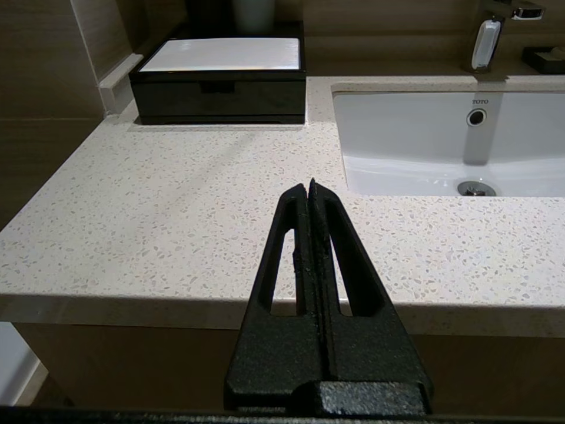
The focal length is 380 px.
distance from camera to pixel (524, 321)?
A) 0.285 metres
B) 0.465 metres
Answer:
A) 0.285 metres
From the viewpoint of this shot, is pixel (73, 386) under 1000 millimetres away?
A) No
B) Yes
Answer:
B) Yes
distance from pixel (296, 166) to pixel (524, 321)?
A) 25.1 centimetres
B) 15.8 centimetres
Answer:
A) 25.1 centimetres
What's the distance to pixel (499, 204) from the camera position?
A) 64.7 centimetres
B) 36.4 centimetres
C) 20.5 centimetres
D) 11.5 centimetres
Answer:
B) 36.4 centimetres
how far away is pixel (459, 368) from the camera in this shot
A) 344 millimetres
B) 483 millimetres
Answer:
A) 344 millimetres
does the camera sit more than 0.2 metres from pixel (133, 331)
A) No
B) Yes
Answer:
B) Yes
